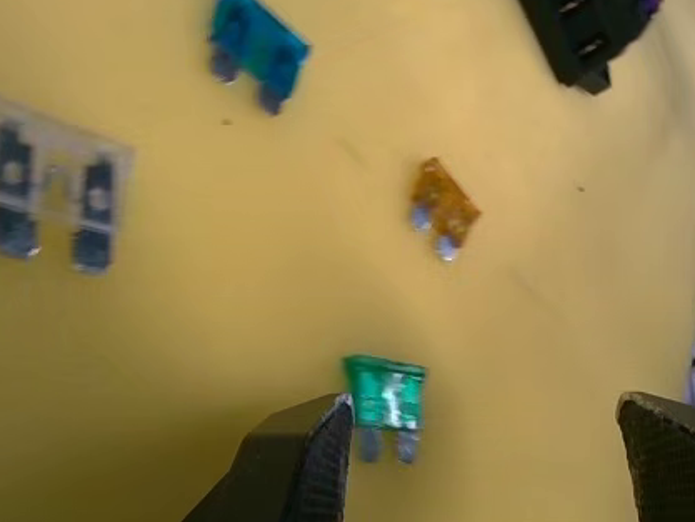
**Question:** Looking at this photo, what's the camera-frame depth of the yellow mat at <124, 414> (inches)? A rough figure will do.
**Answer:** It's roughly 3 in from the lens.

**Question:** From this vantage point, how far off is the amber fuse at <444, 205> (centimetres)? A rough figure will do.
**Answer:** Estimated at 15 cm.

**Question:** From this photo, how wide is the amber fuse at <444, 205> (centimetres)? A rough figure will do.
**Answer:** 2 cm

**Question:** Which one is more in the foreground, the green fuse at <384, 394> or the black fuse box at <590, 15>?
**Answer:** the green fuse

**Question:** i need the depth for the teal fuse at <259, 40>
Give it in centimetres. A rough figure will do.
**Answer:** Its depth is about 12 cm.

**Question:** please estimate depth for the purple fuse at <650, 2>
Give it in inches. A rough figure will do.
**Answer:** I'd say 9 in.

